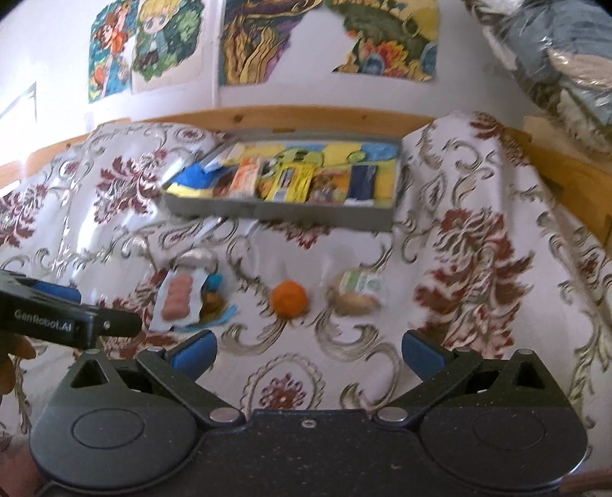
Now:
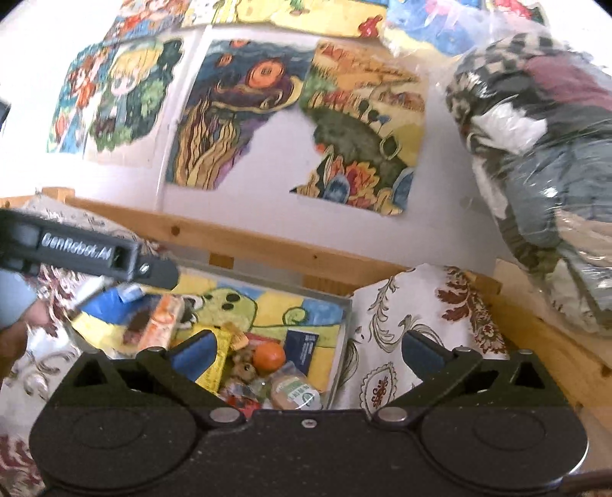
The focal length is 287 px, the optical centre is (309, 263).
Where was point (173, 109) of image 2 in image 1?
[212, 28]
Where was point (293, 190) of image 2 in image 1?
[335, 70]
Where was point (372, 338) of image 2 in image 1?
[423, 162]
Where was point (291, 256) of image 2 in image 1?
[344, 118]
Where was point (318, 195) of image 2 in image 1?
[358, 71]
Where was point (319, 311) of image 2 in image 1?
[377, 151]
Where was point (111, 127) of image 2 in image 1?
[154, 58]
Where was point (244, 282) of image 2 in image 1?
[308, 140]
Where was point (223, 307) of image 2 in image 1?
[294, 160]
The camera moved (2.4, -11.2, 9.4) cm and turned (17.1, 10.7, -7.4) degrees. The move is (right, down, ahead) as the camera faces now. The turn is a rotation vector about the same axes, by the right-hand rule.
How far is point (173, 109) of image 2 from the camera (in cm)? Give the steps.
In image 1: (212, 28)
Lens distortion: too large to triangulate
Depth by eye ≈ 53.7 cm
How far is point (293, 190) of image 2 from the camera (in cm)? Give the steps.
In image 1: (335, 70)
Lens distortion: too large to triangulate
Depth by eye ≈ 57.0 cm
